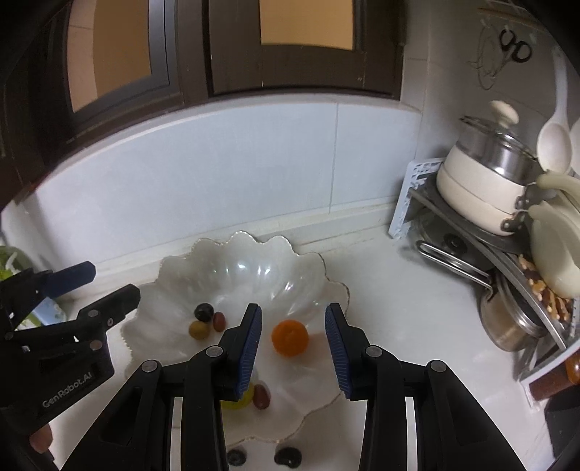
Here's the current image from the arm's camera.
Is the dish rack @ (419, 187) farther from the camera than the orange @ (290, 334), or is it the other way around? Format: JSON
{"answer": "dish rack"}
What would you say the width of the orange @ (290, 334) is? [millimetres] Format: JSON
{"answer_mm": 44}
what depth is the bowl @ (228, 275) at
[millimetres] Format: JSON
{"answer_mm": 329}
